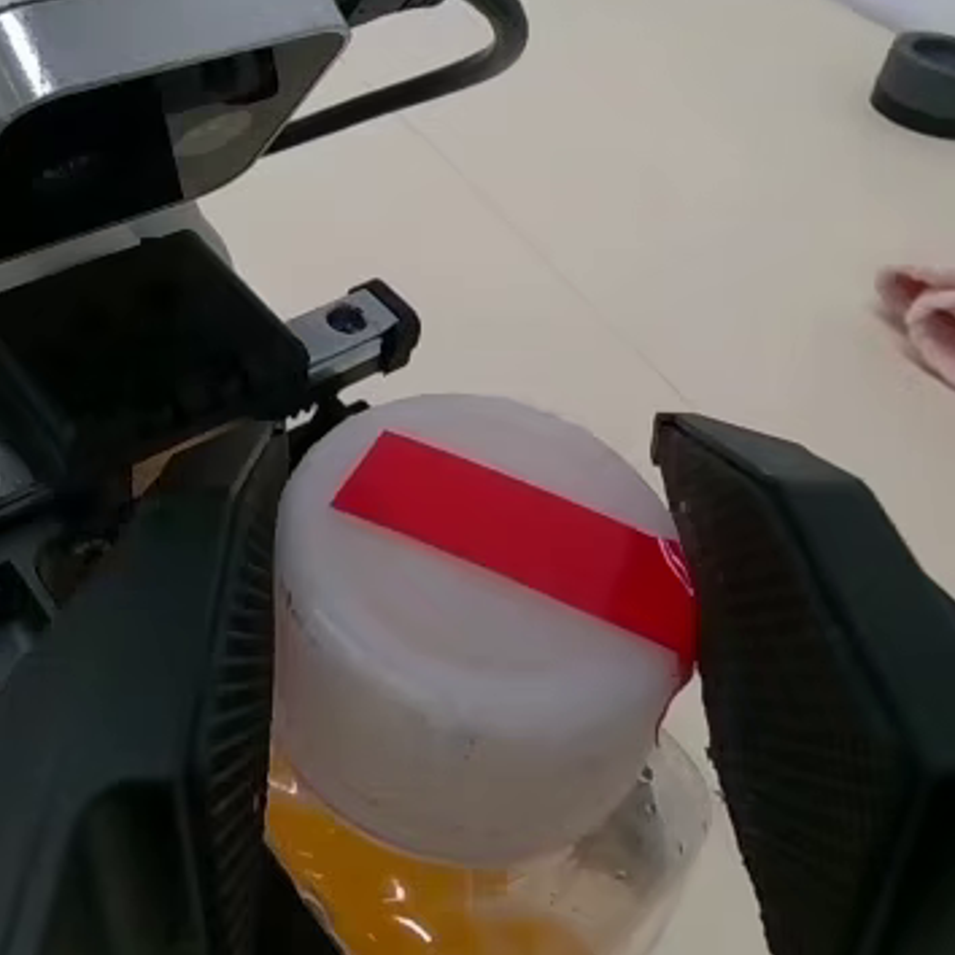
### If rows were numbered upward starting from the bottom edge, which of the red strip or the bottle at (x=489, y=821) would be in a higher-numbered row?
The red strip

### If you swept your eyes down from the top edge of the picture, which of the red strip or the bottle at (x=489, y=821) would you come to first?
The red strip

